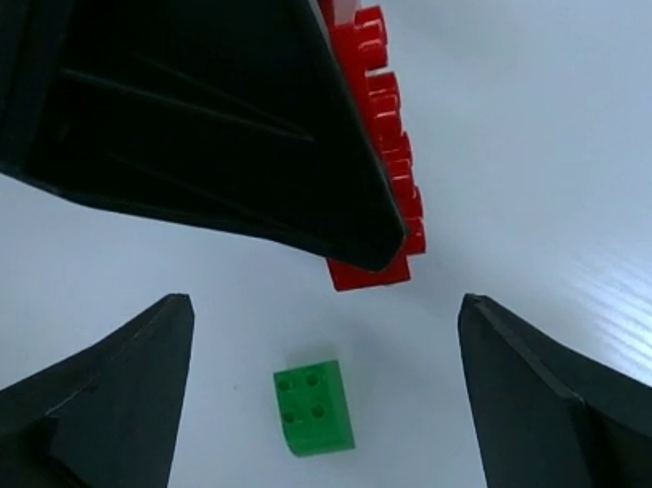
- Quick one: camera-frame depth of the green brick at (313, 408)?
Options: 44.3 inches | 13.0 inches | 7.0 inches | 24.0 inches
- 13.0 inches
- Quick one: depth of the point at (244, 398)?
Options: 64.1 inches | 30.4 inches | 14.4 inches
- 14.4 inches
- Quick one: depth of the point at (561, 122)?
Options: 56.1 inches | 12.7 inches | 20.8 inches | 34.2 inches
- 12.7 inches
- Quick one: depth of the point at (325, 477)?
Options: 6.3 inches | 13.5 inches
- 13.5 inches
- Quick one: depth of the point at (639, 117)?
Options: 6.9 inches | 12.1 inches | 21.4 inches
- 12.1 inches
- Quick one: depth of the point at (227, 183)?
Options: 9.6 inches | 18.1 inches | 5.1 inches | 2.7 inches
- 5.1 inches
